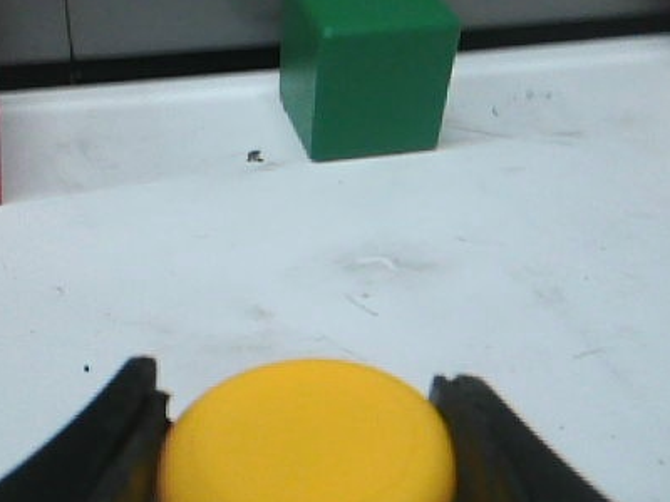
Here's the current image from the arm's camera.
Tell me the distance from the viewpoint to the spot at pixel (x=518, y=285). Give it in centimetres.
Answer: 24.9 centimetres
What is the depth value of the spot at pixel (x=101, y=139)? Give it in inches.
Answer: 11.2 inches
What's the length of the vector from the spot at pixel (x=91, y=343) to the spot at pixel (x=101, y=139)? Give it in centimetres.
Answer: 9.7 centimetres
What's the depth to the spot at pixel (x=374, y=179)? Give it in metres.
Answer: 0.284 metres
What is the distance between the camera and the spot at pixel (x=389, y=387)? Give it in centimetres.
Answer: 11.3 centimetres
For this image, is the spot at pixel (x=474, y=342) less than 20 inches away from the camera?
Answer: Yes
